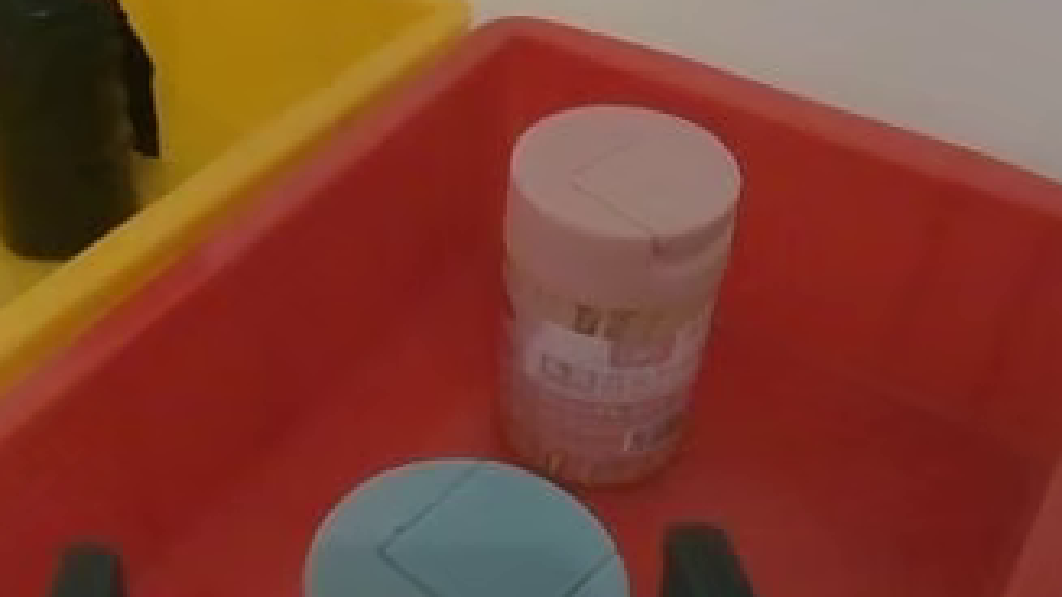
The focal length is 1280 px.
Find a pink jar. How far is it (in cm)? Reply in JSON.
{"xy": [621, 196], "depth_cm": 26.9}
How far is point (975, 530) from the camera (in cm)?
30.0
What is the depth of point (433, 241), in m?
0.348
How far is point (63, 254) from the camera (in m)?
0.385
